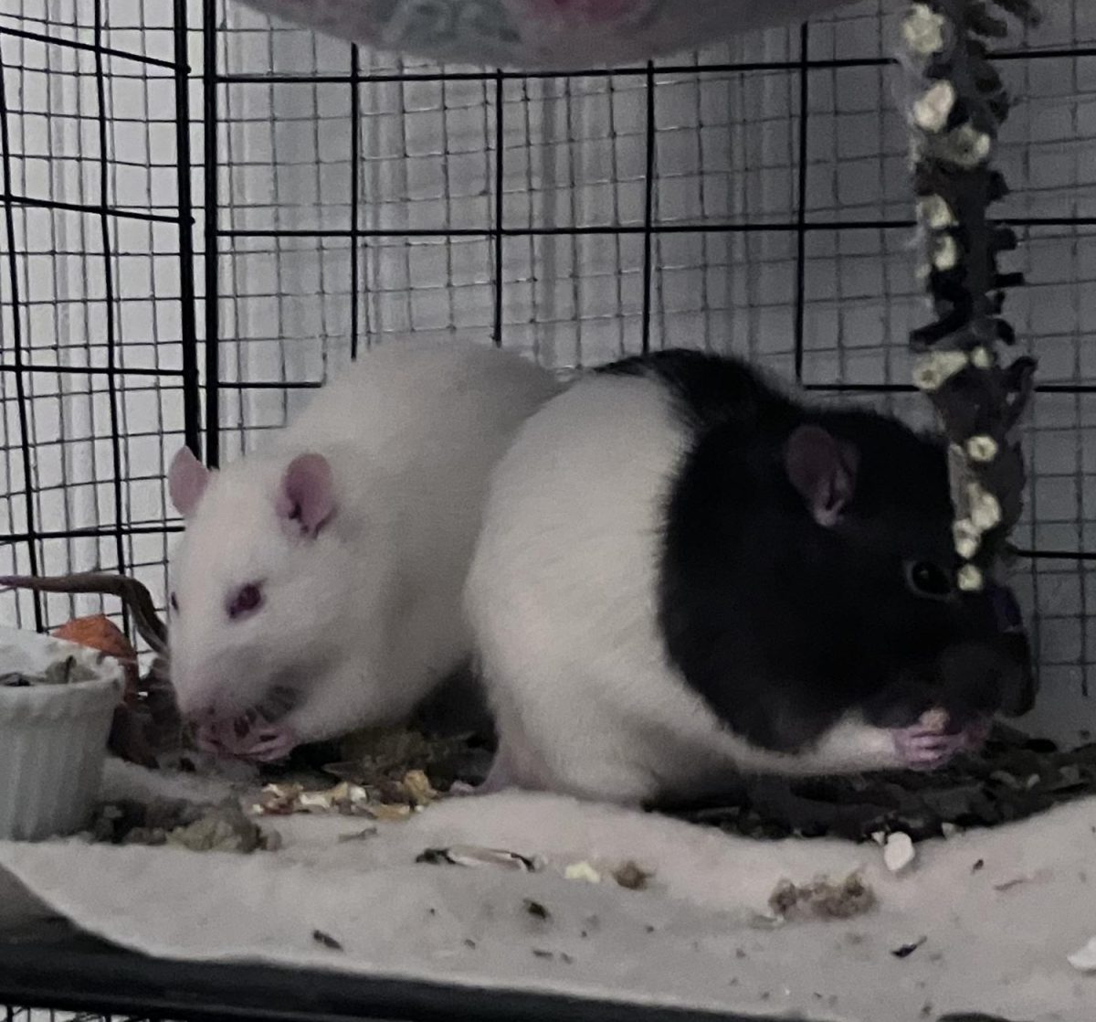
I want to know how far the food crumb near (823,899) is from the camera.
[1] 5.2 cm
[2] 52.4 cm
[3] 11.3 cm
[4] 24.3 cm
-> 2
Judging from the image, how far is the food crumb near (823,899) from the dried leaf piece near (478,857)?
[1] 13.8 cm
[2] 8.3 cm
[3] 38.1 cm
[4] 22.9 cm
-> 2
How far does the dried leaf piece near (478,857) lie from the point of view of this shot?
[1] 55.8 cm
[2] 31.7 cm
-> 1
